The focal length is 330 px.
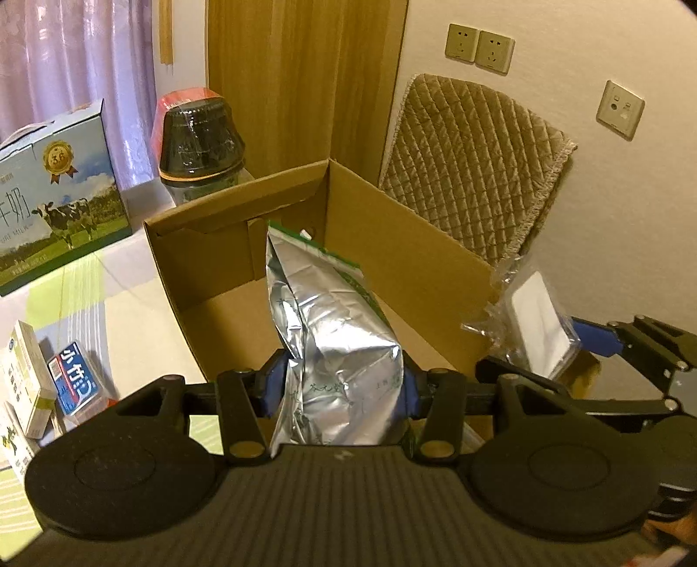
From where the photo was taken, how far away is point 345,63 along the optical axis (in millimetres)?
624

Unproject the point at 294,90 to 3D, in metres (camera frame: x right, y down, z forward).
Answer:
(-0.102, -0.394, 0.602)

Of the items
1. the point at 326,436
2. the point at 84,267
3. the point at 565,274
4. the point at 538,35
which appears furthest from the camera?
the point at 565,274

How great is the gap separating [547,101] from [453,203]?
1.041 feet

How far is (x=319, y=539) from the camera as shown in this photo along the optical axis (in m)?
0.038

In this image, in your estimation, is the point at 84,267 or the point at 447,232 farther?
the point at 447,232

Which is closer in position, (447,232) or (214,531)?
(214,531)

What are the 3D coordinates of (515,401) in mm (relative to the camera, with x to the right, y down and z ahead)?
(47, 34, 76)

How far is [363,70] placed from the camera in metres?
0.665

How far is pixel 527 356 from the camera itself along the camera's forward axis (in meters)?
0.136

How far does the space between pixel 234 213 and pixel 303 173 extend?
8.3 centimetres

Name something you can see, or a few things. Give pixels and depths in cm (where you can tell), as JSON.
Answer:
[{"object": "open cardboard box", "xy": [392, 244], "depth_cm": 31.9}, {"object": "dark lidded jar", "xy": [201, 144], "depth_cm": 36.0}, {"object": "quilted chair", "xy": [471, 166], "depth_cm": 62.3}, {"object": "blue milk carton box", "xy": [57, 192]}, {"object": "silver foil pouch", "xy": [336, 340], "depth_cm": 13.1}]

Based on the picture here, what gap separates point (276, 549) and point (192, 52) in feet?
2.438

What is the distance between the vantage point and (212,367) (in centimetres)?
29.2

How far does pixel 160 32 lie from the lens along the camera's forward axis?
0.601m

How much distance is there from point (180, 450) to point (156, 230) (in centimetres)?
24.9

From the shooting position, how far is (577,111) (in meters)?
0.435

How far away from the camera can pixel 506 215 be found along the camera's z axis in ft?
1.928
